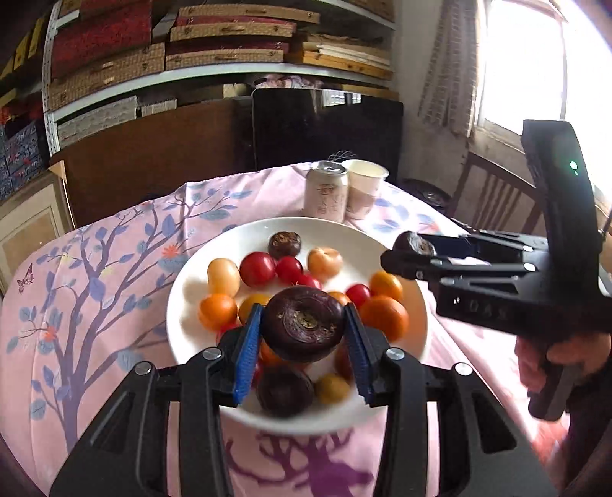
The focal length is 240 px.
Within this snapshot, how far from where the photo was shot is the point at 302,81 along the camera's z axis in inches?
39.79

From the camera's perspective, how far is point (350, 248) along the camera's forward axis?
29.6cm

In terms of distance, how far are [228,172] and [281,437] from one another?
40.36 inches

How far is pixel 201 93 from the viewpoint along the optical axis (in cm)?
81.1

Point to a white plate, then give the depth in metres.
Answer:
(411, 301), 0.225 metres

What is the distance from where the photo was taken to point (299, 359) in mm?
101

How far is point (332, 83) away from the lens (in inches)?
41.32

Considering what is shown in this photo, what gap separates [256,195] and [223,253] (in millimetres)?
189

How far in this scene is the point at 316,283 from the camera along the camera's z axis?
231mm

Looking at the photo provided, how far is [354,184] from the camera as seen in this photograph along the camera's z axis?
0.340 m

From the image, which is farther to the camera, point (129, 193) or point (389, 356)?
point (129, 193)

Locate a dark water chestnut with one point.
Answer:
(303, 324)

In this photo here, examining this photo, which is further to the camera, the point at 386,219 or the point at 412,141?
the point at 412,141

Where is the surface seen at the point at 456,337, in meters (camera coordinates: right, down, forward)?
(0.174, 0.096, 0.213)

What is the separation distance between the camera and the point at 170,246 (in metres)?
0.303

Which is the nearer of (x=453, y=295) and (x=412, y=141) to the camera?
(x=453, y=295)

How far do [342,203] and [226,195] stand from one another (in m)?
0.215

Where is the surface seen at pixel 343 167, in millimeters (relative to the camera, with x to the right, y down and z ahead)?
(61, -127, 334)
